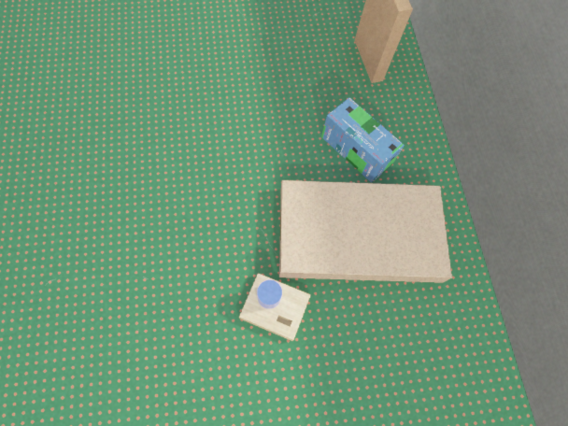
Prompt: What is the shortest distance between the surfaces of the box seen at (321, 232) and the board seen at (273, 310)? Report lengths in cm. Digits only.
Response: 0.7

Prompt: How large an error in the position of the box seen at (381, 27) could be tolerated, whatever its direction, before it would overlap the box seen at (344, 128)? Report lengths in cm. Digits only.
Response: 7.4

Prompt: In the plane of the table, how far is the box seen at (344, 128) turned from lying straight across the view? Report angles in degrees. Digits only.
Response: 47

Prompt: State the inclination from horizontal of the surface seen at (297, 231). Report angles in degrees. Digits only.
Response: 0

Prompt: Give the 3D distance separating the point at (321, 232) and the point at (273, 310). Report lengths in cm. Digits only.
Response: 10.2

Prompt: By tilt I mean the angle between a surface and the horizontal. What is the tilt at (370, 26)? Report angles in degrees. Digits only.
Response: 90

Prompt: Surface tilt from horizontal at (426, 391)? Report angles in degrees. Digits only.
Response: 0

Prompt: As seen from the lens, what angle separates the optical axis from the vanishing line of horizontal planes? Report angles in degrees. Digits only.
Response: 68

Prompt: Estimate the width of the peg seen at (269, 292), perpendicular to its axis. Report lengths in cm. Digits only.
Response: 2.6

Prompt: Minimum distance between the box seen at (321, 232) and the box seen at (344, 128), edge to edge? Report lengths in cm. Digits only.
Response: 1.3

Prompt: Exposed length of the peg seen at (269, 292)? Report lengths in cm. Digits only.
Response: 2.5

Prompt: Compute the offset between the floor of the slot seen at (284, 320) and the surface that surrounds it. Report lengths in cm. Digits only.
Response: 0.9

